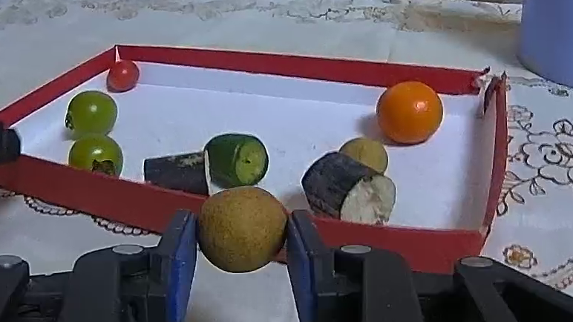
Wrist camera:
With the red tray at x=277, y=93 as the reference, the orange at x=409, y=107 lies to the right in the picture.
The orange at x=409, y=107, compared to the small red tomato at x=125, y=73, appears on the right side in the image.
